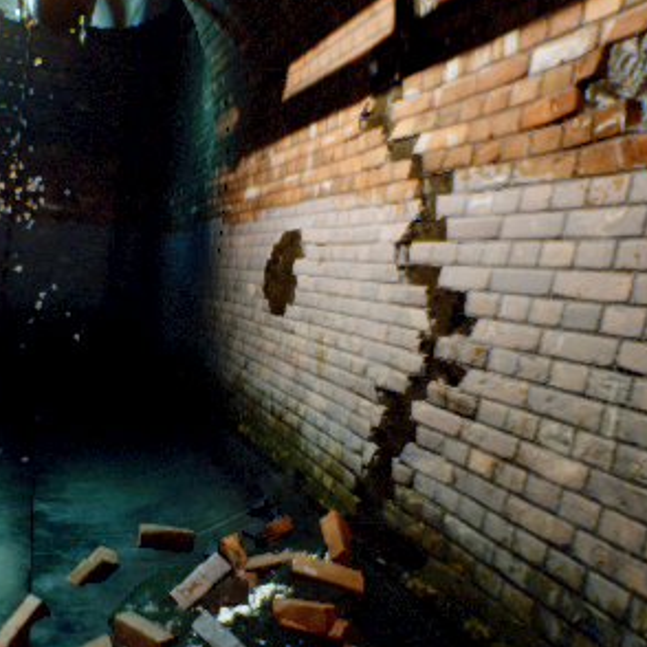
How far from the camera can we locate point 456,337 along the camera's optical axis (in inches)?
114

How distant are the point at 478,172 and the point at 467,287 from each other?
433 mm

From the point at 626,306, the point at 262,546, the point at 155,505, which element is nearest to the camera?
the point at 626,306

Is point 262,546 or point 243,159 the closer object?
point 262,546

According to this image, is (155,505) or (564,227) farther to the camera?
(155,505)

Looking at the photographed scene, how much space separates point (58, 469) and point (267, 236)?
2.44 meters

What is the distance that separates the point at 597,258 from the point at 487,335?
0.48 m

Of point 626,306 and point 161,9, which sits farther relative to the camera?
point 161,9

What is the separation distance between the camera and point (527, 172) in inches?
105

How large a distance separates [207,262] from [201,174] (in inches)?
52.0

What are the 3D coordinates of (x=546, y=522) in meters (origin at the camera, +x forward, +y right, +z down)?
(2.32, 0.66, 0.63)

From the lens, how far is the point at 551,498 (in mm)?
2322

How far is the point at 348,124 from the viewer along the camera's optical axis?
4017 mm

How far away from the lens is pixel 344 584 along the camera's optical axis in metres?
3.03

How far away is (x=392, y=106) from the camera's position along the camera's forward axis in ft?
11.7

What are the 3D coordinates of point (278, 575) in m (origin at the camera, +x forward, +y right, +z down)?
(3.12, -0.21, 1.14)

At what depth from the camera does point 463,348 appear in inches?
110

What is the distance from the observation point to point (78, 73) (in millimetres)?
10242

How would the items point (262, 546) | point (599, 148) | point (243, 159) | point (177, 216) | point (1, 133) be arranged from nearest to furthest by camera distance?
point (599, 148) < point (262, 546) < point (243, 159) < point (177, 216) < point (1, 133)

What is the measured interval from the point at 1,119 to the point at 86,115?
126cm

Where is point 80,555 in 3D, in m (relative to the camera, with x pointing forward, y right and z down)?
(3.75, -1.39, 1.33)

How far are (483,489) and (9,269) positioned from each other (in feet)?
30.4

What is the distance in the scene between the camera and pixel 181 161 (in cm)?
888
